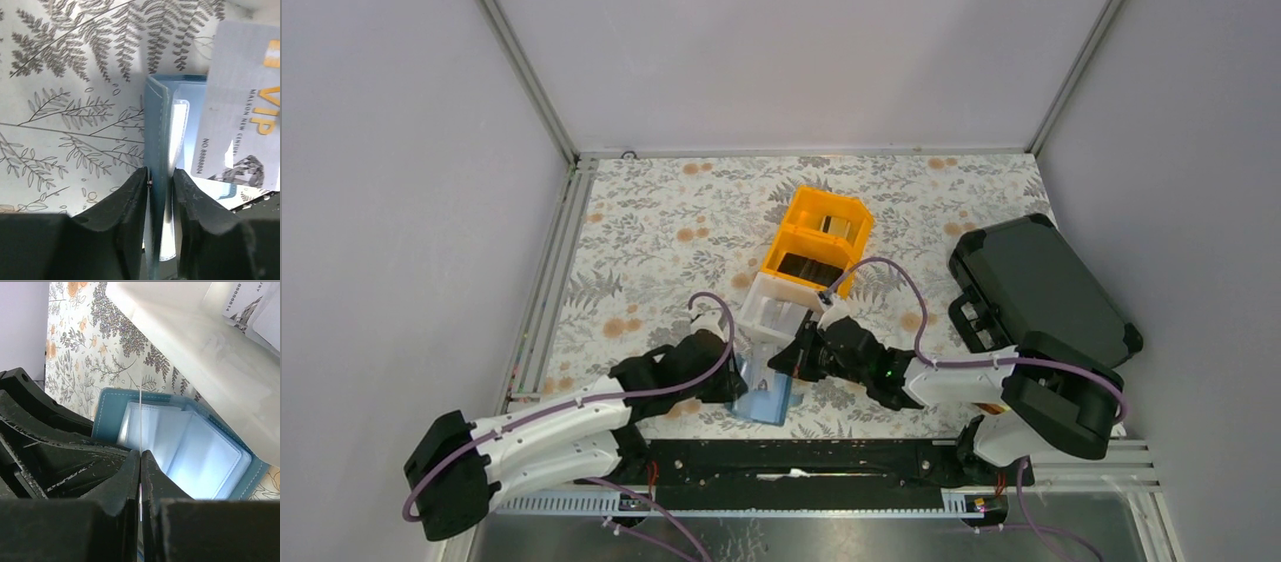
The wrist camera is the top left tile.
Operator: fingertips to the floral-patterned table cover at column 32, row 87, forward component along the gripper's pointing direction only? Roughly is fine.
Robot: 0.03 metres.
Operator: Could you tell me how far to the left or right the floral-patterned table cover at column 32, row 87 is from the fingers? Roughly is fine.
Robot: Left 0.07 metres.
